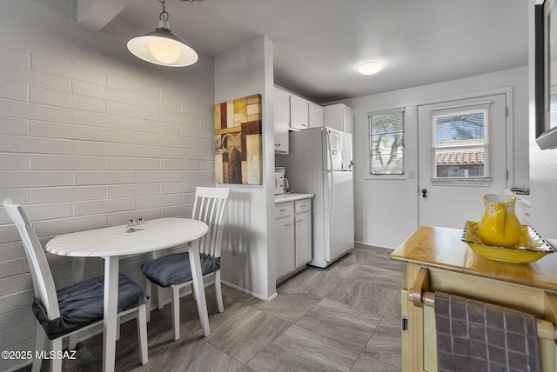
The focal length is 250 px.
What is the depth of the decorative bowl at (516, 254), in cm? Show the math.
Opposite edges: (462, 241), (552, 247)
True span ≈ 30.1 cm
Span in pixels = √((552 − 462)² + (247 − 241)²) = 90 px
Distance from the camera = focal length × true span / span in pixels = 250 × 30.1 / 90 = 83.6 cm
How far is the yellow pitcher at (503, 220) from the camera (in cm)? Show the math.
Opposite edges: (500, 193), (500, 246)
True span ≈ 17.7 cm
Span in pixels = 246 − 193 = 53 px
Distance from the camera = focal length × true span / span in pixels = 250 × 17.7 / 53 = 83.5 cm
